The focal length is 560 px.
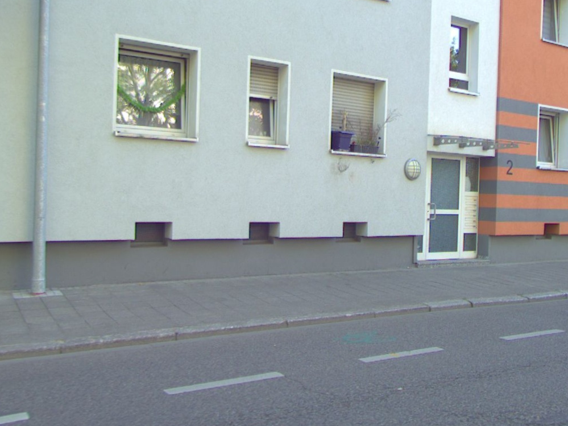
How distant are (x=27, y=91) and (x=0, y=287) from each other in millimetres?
2466

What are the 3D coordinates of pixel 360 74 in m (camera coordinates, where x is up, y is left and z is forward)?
(2.43, -1.38, 10.25)

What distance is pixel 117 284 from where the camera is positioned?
772cm

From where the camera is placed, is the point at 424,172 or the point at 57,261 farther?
the point at 424,172

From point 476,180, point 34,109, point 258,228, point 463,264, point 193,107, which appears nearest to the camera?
point 34,109

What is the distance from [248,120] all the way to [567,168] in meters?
8.44

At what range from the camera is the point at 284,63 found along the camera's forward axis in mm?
9179

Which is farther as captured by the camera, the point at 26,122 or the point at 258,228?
the point at 258,228

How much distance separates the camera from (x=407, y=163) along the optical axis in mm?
10670

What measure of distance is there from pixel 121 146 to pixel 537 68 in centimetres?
968

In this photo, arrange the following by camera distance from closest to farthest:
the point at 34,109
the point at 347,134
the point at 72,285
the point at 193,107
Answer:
the point at 34,109, the point at 72,285, the point at 193,107, the point at 347,134

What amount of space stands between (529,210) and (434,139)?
10.8 ft

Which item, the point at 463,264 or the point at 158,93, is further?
the point at 463,264

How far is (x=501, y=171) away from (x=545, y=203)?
1.70 metres

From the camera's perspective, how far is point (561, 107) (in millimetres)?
13531

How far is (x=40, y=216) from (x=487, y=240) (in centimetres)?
922

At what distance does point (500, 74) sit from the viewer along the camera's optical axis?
12.1 metres

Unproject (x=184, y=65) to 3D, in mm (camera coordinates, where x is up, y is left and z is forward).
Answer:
(2178, 1539, 8471)

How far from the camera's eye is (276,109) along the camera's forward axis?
933cm

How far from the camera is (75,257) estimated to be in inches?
302

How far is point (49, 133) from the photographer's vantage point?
7.20m

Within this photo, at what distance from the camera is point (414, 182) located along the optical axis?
35.7 feet

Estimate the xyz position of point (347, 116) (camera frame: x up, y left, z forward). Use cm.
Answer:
(171, -115, 1029)
